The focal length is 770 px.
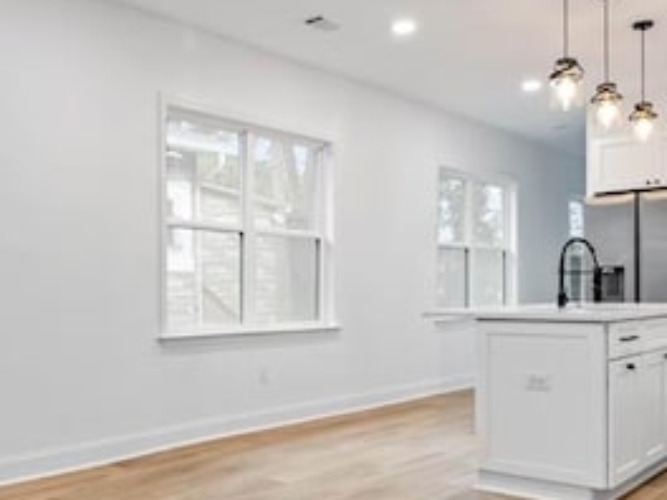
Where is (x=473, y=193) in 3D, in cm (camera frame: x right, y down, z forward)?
(141, -57, 857)

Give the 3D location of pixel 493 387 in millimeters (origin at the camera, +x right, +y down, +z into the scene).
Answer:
(771, 699, 3995)

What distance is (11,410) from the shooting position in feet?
12.6

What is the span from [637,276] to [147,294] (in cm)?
411

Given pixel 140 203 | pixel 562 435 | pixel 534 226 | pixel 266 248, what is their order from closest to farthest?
pixel 562 435, pixel 140 203, pixel 266 248, pixel 534 226

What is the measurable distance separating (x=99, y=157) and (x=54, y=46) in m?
0.67

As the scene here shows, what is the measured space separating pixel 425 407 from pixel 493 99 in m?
2.90

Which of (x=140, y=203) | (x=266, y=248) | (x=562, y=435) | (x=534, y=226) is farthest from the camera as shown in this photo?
(x=534, y=226)

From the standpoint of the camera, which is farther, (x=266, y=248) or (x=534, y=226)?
(x=534, y=226)

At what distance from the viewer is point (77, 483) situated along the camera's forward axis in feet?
12.6

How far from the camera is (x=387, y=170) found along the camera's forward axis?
702 centimetres

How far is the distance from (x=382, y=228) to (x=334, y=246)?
74cm

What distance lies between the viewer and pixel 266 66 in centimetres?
575

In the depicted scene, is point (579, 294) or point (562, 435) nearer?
point (562, 435)

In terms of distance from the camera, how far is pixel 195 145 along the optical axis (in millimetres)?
5271

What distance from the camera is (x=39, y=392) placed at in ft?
13.1

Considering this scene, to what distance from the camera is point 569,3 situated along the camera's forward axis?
16.5 feet

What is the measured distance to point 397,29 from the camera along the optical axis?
17.7ft

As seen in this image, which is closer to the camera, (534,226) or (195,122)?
(195,122)

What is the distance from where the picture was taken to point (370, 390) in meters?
6.64

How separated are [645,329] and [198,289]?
269 centimetres

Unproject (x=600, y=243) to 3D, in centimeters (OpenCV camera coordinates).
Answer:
(218, -3, 699)

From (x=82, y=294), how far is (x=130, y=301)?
368 millimetres
